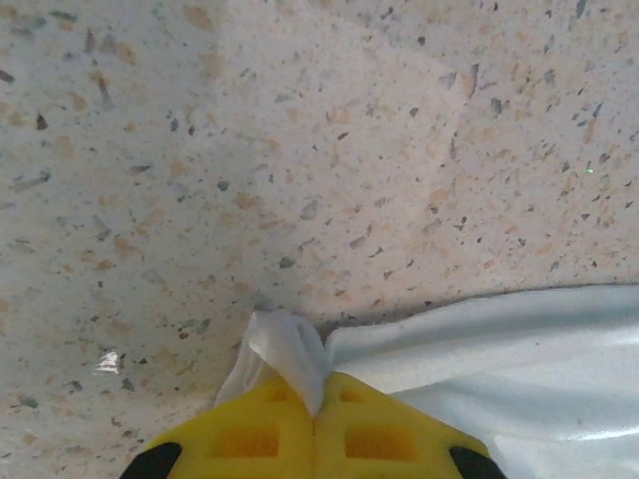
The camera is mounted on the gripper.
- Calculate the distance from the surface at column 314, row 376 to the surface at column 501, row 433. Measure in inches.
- Approx. 3.6 in.
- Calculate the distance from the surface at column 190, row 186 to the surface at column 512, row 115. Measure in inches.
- Approx. 2.8 in.
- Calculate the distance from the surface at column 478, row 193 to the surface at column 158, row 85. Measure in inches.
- Approx. 2.8 in.
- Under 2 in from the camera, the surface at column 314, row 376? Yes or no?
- No.
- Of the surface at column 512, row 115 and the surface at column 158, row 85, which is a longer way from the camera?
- The surface at column 512, row 115.
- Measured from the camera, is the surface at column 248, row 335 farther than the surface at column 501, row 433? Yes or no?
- No.
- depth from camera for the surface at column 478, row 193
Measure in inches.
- Approx. 3.9 in.
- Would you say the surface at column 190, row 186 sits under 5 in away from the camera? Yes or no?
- Yes.
